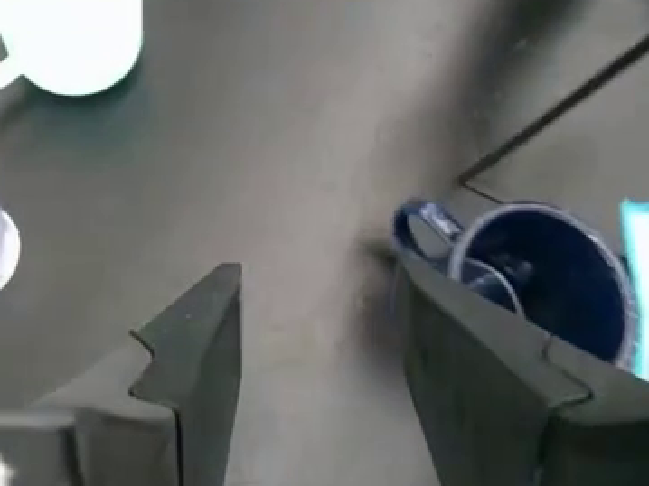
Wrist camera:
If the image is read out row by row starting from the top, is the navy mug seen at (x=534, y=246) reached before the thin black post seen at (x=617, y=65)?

No

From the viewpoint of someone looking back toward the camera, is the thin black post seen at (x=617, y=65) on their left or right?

Left

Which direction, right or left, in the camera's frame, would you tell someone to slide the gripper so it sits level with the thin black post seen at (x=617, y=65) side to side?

Right

